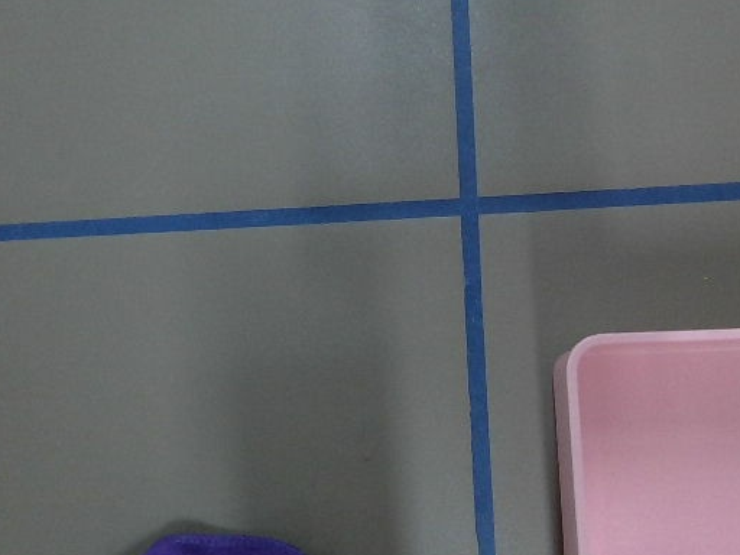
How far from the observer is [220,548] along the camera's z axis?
0.372 meters

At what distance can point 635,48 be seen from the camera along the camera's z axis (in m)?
0.372

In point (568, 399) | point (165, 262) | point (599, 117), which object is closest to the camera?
point (568, 399)

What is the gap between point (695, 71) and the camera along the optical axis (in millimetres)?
366

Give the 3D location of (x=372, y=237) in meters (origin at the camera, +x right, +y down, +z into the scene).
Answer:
(0.001, -0.023, 0.382)

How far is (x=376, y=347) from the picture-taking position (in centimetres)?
37.7

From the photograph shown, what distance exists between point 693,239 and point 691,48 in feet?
0.357

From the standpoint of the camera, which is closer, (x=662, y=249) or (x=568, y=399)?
(x=568, y=399)

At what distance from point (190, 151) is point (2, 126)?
0.120 m

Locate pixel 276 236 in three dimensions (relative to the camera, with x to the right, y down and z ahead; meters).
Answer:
(-0.054, -0.024, 0.389)

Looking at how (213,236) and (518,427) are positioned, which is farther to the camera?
(213,236)

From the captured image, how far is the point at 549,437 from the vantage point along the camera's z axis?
360 millimetres

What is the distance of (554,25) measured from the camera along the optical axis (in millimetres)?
379

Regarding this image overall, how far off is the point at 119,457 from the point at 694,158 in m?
0.366

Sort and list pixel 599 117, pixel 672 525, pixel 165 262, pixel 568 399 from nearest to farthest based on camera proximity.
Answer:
1. pixel 568 399
2. pixel 672 525
3. pixel 599 117
4. pixel 165 262

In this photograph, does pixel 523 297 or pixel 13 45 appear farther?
pixel 13 45

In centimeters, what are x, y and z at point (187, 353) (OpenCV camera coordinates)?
(-10.5, 4.4, 39.1)

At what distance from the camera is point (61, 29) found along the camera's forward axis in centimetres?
41.7

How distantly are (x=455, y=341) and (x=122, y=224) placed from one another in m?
0.207

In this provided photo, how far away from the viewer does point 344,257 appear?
0.383 metres

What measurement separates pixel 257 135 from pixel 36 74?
0.475 feet

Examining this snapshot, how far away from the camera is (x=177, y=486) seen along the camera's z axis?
0.385 m

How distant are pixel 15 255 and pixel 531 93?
0.318m
